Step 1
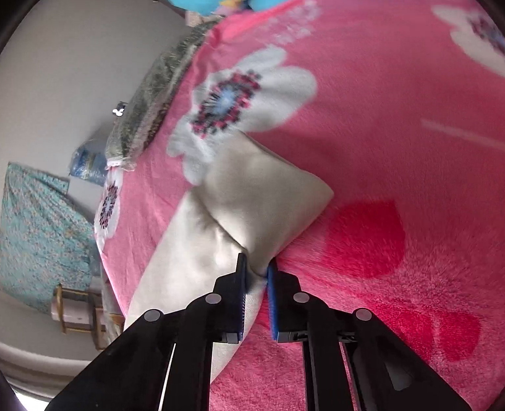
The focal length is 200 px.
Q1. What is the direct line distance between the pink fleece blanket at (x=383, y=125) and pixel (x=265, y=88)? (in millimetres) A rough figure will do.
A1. About 131 millimeters, straight-line.

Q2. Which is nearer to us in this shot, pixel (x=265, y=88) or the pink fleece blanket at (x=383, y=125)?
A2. The pink fleece blanket at (x=383, y=125) is closest.

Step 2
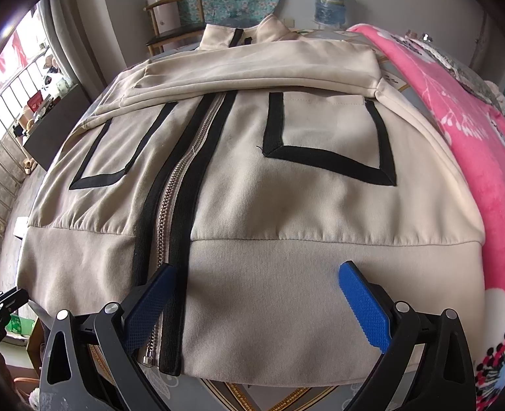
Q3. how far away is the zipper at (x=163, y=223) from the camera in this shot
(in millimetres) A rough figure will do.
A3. It's about 123 millimeters away.

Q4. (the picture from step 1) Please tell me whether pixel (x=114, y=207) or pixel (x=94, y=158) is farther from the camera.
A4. Pixel (x=94, y=158) is farther.

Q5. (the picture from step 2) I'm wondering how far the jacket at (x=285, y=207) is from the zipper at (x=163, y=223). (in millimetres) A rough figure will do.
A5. Estimated: 80 millimeters.

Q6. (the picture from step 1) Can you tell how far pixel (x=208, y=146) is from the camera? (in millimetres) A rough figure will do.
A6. Approximately 219 millimeters.

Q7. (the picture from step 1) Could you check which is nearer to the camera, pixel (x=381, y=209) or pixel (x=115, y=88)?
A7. That's pixel (x=381, y=209).

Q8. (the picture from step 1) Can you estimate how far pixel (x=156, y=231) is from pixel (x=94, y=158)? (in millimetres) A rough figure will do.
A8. They're about 1496 millimeters apart.

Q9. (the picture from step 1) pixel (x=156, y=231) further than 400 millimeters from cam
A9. no

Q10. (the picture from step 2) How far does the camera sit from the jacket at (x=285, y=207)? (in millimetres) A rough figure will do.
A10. 126 millimeters.

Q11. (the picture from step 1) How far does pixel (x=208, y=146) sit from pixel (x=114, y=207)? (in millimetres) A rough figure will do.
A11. Close to 335 millimeters.

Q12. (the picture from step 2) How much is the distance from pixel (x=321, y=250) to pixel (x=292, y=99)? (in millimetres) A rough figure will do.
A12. That's roughly 165 millimeters.

